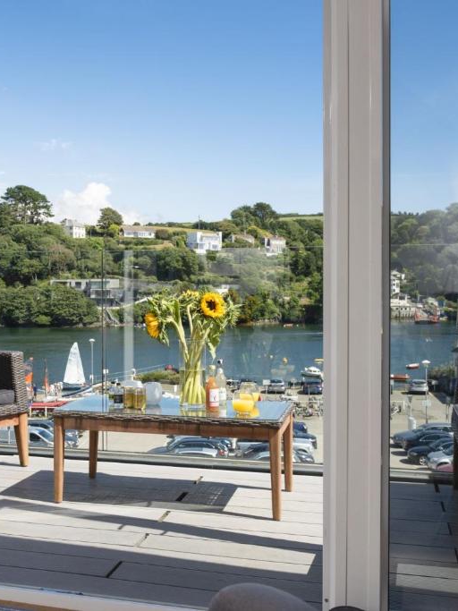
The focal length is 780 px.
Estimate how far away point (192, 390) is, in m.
3.914
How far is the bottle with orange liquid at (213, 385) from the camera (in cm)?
379.1
